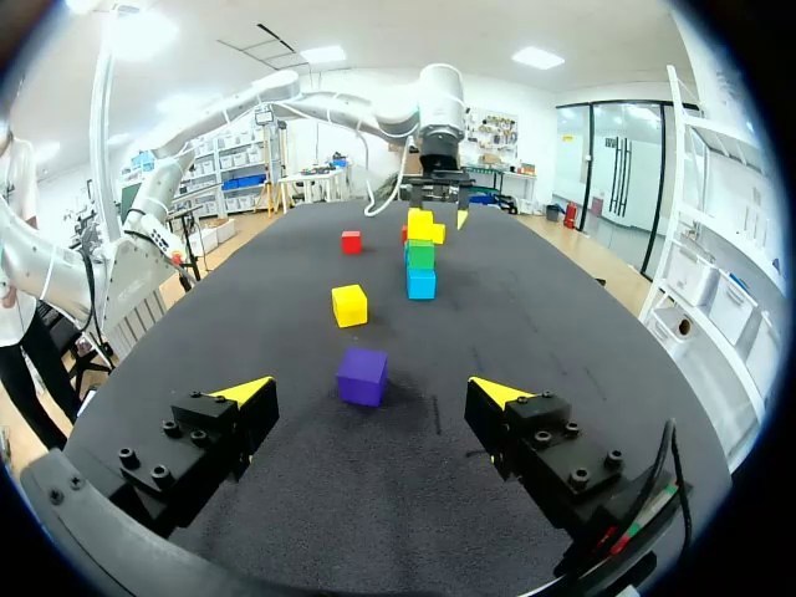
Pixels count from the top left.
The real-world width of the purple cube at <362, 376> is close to 3.3 centimeters.
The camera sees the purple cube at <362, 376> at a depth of 16.8 centimeters.
